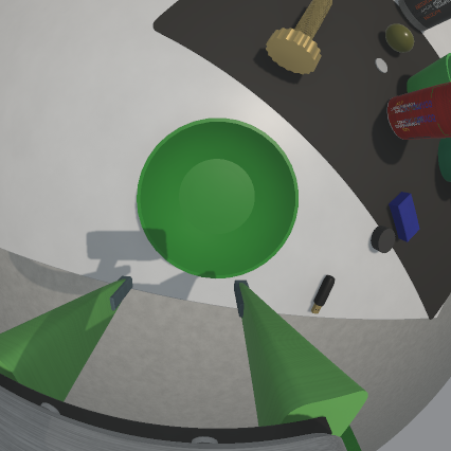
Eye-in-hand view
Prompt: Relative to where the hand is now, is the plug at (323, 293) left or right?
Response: Right

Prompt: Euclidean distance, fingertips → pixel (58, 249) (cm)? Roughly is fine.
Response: 17 centimeters

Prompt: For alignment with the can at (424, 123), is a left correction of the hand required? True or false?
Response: False

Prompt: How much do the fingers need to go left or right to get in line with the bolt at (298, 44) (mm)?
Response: 86 millimeters right

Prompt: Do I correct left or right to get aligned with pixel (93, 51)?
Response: Left

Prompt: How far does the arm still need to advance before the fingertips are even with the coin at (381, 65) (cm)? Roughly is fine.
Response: 8 centimeters

